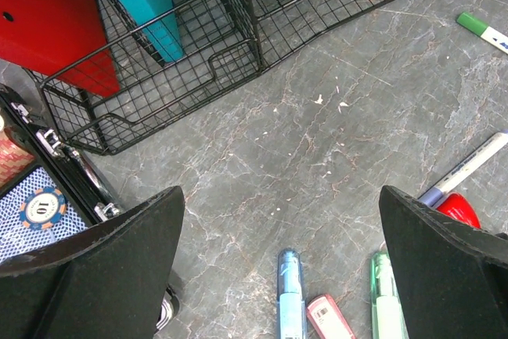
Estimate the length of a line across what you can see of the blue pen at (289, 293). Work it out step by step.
Real size: about 2.4 cm
Edge pixels: (277, 293), (304, 293)
Apparent size = 304 - 277 = 27 px
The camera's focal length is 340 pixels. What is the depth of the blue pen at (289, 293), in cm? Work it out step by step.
Depth = focal length * real size / apparent size = 340 * 2.4 / 27 = 30.2 cm
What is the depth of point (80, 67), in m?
0.31
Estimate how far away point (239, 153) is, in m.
0.34
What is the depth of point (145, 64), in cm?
36.4
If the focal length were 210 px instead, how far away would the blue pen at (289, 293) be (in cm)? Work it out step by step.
Depth = focal length * real size / apparent size = 210 * 2.4 / 27 = 18.7 cm
